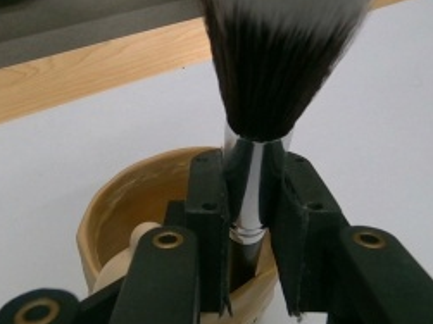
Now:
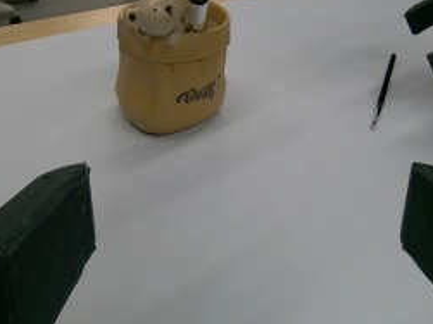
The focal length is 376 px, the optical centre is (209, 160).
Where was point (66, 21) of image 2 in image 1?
[51, 66]
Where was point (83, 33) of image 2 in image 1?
[65, 109]
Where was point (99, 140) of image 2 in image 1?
out of view
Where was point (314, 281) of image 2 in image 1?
out of view
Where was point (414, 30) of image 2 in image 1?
out of view
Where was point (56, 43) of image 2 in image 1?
[23, 132]
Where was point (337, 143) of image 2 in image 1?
out of view
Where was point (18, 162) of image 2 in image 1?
out of view
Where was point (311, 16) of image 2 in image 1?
[395, 68]
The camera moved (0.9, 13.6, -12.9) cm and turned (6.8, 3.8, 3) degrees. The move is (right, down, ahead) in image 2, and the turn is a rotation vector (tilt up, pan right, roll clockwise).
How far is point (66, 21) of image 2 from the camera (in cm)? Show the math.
Match in image 1: (51, 66)
Lens distortion: small
Without the rotation = (51, 66) rotated by (-6.8, -3.8, -3) degrees = (21, 119)
Disparity in y = 119 - 21 = 98 px
Pixels from centre = 119 - 160 = -41 px
Depth = (focal length × move down - pixels from centre × move ahead) / disparity = (376 × 13.6 - (-41) × (-12.9)) / 98 = (5113.6 - 528.9) / 98 = 4584.7 / 98 = 46.8 cm
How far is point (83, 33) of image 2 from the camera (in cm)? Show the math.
Match in image 1: (65, 109)
Lens distortion: small
Without the rotation = (65, 109) rotated by (-6.8, -3.8, -3) degrees = (36, 162)
Disparity in y = 162 - 33 = 129 px
Pixels from centre = 162 - 160 = 2 px
Depth = (focal length × move down - pixels from centre × move ahead) / disparity = (376 × 13.6 - 2 × (-12.9)) / 129 = (5113.6 - (-25.8)) / 129 = 5139.4 / 129 = 39.8 cm
